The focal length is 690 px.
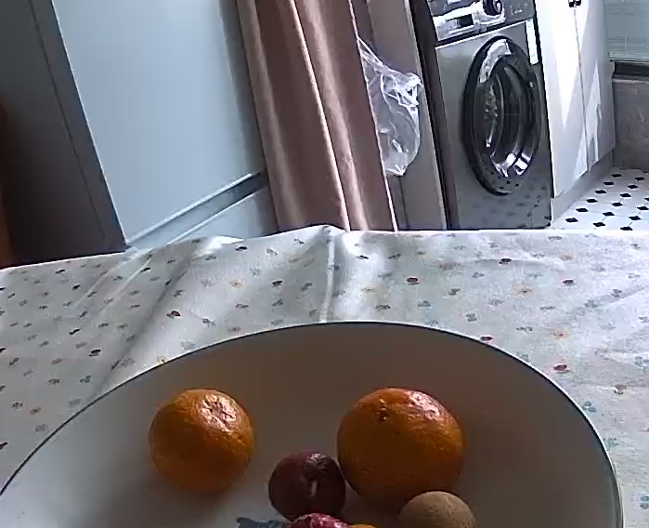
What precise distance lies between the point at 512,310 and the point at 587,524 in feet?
0.62

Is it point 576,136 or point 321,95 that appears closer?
point 321,95

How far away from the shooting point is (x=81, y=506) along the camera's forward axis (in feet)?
0.78

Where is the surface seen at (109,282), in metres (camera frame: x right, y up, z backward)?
(-0.159, -0.011, -0.497)

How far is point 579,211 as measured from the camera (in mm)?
2271

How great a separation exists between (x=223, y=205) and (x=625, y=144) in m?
2.02

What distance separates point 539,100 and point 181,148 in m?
1.30

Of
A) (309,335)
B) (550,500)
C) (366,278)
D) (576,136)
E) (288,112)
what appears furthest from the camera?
(576,136)

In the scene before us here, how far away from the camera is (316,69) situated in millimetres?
1234

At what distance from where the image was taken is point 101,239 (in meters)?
1.07

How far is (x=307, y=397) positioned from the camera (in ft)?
0.90

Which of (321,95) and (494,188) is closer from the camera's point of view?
(321,95)

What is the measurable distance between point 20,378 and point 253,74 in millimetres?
911

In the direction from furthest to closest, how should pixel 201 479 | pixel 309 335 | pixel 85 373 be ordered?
pixel 85 373 > pixel 309 335 > pixel 201 479

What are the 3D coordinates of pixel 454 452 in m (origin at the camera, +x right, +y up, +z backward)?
(0.043, -0.061, -0.219)

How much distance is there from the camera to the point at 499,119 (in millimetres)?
1835

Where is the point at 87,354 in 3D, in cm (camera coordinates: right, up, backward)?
(-14.3, -5.2, -39.9)

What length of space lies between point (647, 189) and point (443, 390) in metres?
2.43

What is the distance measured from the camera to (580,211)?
227.0 centimetres

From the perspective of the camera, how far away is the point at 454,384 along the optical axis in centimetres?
25.2

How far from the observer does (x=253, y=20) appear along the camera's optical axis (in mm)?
1166

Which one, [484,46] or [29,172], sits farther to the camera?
[484,46]

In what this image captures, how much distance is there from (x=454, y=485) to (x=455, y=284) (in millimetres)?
178
